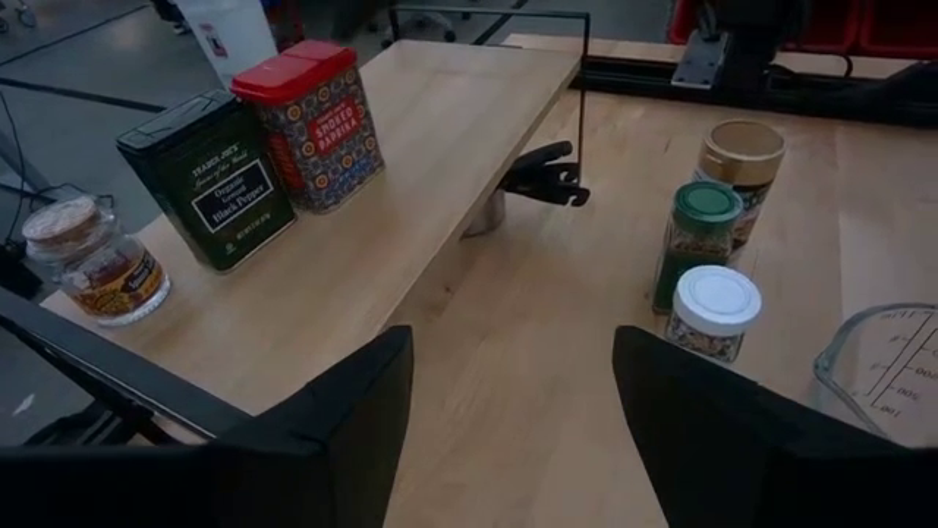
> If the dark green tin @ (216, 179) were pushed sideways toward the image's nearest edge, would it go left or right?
Left.
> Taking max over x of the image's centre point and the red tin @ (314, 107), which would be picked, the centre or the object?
The centre.
